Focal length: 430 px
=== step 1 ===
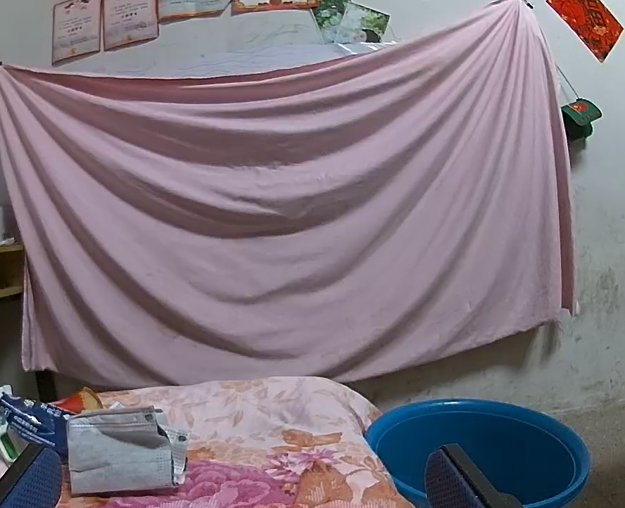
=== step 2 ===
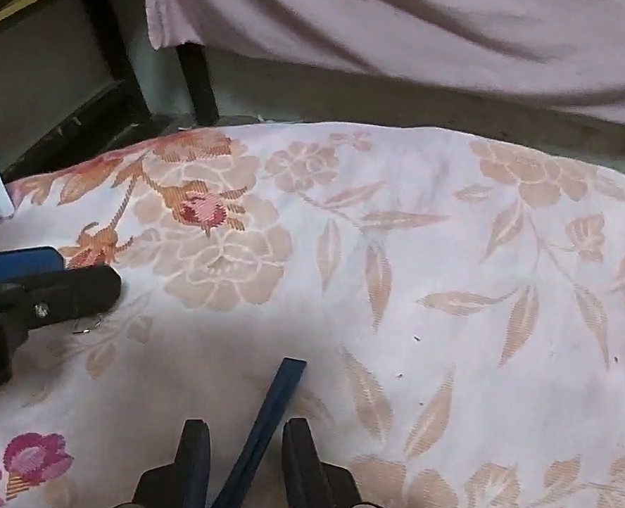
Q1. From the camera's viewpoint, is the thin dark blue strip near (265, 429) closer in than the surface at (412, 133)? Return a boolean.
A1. true

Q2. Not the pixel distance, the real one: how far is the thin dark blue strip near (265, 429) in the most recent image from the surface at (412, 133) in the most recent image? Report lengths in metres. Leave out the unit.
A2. 0.16

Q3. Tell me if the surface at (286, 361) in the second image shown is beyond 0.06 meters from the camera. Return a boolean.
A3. true

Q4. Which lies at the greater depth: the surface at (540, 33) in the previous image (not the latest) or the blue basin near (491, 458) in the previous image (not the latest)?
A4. surface at (540, 33) in the previous image (not the latest)

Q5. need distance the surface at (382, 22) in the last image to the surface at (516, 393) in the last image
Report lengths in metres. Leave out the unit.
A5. 0.83

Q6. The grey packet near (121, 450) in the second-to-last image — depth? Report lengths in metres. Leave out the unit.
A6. 0.26

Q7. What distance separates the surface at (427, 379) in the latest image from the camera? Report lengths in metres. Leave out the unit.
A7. 0.13

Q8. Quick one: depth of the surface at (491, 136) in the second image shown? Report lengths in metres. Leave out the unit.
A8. 0.97

